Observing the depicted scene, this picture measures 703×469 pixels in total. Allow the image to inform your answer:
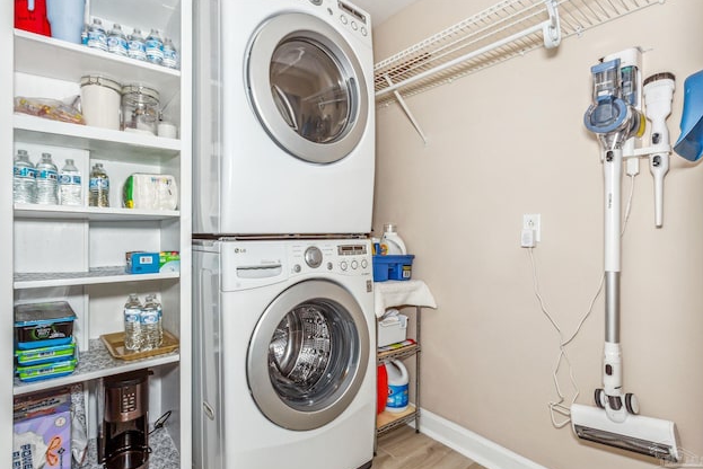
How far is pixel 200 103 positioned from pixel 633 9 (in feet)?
5.25

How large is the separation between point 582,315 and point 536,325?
0.63 ft

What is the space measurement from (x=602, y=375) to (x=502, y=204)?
0.78 meters

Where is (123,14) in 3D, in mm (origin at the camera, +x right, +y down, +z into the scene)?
(-925, -894, 1537)

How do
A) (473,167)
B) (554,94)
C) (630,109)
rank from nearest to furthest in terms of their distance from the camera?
(630,109)
(554,94)
(473,167)

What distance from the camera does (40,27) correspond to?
1209mm

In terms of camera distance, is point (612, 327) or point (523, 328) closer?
point (612, 327)

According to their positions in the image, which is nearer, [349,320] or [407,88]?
[349,320]

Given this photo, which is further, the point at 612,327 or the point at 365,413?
the point at 365,413

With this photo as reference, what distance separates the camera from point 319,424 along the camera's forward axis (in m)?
1.44

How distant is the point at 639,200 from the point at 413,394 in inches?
56.8

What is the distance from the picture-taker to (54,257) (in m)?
1.51

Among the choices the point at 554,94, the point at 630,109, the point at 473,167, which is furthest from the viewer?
the point at 473,167

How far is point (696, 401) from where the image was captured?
121 cm

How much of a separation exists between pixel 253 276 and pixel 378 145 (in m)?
1.39

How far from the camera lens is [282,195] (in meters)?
1.40

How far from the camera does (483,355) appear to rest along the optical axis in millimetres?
1795

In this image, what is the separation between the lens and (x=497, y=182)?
5.72 feet

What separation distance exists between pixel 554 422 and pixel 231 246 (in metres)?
1.47

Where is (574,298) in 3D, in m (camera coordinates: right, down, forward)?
(0.89, 0.25, 1.49)

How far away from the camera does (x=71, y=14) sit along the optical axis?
1.29 metres

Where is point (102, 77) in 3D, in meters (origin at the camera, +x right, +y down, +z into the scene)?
(-0.88, -0.55, 1.33)

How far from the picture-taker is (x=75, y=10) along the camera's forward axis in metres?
1.30
